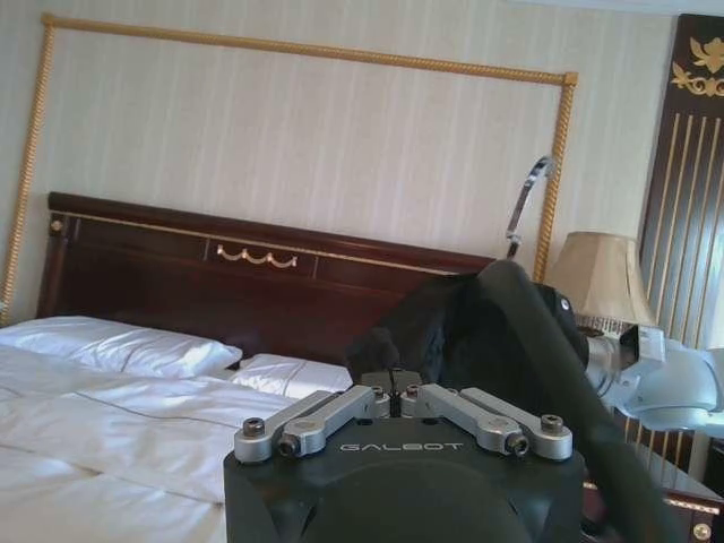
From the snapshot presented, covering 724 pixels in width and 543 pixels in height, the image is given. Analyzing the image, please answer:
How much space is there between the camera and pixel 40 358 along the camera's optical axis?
1.320 metres

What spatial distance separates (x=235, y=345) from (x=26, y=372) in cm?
81.4

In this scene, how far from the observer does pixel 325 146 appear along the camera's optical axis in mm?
1919

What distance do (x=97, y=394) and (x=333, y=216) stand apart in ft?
3.733

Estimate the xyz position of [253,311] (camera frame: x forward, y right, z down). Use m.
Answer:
(1.889, -0.471, 0.146)

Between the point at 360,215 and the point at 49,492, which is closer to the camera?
the point at 49,492

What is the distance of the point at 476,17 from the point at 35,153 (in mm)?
2070

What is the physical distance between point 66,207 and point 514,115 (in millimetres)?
1972

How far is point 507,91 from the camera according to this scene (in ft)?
6.091

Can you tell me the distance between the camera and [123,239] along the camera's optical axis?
1.936 metres

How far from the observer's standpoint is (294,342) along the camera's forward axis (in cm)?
187.1

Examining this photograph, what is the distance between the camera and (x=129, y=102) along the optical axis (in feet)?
6.574

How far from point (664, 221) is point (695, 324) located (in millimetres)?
426

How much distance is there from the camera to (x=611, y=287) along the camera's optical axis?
1.455 metres

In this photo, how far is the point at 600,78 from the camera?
1.823 meters

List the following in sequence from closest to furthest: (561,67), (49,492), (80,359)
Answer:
(49,492) → (80,359) → (561,67)

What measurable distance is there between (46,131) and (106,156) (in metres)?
0.323

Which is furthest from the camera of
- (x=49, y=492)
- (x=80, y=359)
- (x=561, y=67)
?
(x=561, y=67)

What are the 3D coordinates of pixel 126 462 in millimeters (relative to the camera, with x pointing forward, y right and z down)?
(827, -447, 346)

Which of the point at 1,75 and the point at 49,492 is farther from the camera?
the point at 1,75

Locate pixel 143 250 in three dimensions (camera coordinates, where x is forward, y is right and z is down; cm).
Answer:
(192.9, -96.6, -11.6)

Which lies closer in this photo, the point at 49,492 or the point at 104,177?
the point at 49,492

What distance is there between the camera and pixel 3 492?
69.6cm
